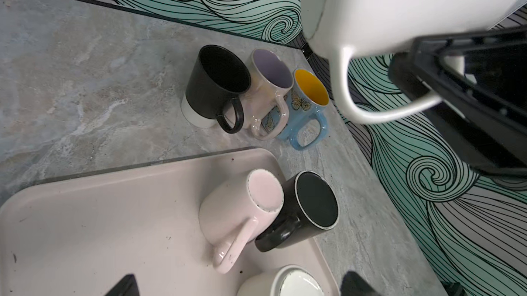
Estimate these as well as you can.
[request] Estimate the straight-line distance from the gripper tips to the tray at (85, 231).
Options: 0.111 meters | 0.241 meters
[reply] 0.241 meters
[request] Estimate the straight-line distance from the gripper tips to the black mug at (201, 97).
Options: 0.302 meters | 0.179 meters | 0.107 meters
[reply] 0.302 meters
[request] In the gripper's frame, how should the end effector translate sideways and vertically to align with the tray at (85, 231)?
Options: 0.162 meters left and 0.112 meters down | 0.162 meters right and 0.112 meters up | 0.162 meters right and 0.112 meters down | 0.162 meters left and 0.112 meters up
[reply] 0.162 meters left and 0.112 meters down
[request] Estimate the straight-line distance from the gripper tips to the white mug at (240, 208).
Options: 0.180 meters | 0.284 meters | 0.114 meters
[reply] 0.180 meters
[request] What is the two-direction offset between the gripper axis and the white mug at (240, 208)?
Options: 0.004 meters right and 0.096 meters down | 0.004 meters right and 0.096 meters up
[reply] 0.004 meters right and 0.096 meters down
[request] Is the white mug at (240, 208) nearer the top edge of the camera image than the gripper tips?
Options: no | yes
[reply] yes
